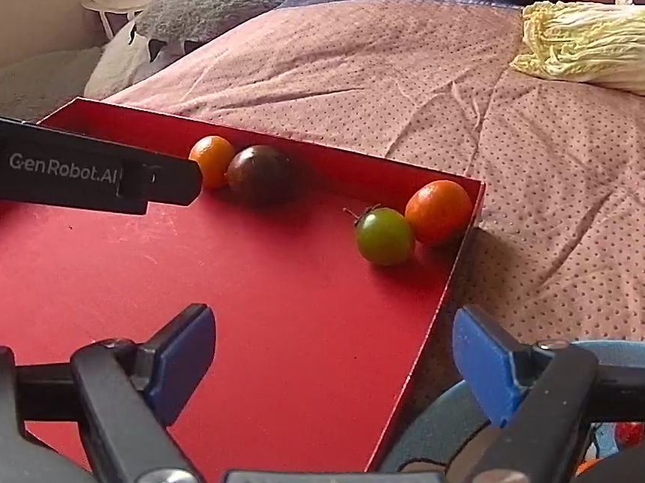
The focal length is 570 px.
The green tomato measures 3.1 cm across.
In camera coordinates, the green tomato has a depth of 30.1 cm.
